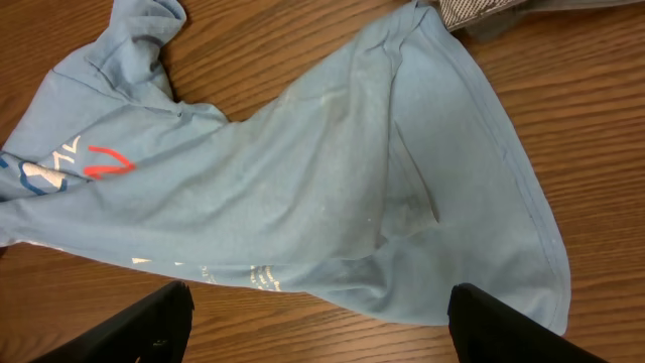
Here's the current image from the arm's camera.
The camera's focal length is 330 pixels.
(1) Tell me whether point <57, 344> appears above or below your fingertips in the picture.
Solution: below
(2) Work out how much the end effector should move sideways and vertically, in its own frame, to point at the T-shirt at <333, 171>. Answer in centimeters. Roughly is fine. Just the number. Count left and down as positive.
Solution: (-1, 4)
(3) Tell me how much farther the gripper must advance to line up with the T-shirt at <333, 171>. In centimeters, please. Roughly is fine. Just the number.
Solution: 20
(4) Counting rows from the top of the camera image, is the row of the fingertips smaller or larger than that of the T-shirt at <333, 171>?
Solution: larger
